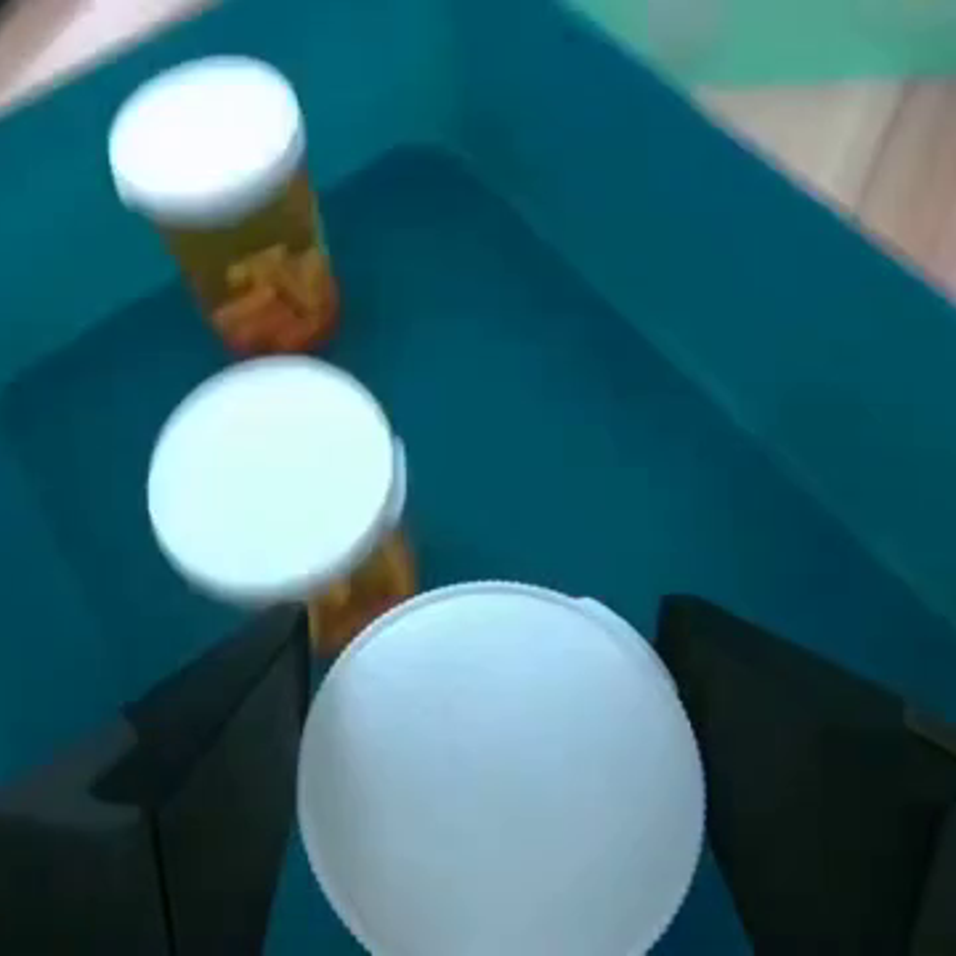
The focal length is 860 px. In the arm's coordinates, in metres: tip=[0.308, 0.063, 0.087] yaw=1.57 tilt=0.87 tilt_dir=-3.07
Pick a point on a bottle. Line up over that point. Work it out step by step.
Bottle: pixel (500, 766)
Spot straight below the gripper: (480, 637)
Offset right in the image ≈ 0.001 m
Offset up in the image ≈ -0.019 m
Image right, in the arm's axes = (cos(yaw), sin(yaw)) = (cos(1.57), sin(1.57)) = (0.001, 1.000)
Image up, in the arm's axes = (-sin(yaw), cos(yaw)) = (-1.000, 0.001)
Move = offset right × image right + offset up × image up = 0.001 × (0.001, 1.000) + (-0.019) × (-1.000, 0.001) = (0.019, 0.001) m
Target = tip + move = (0.308, 0.063) + (0.019, 0.001) = (0.327, 0.064) m
Distance to move = √(0.019² + 0.001²) = 0.019 m
Already lined up (within 0.02 m)? 0.019 < 0.02, so yes
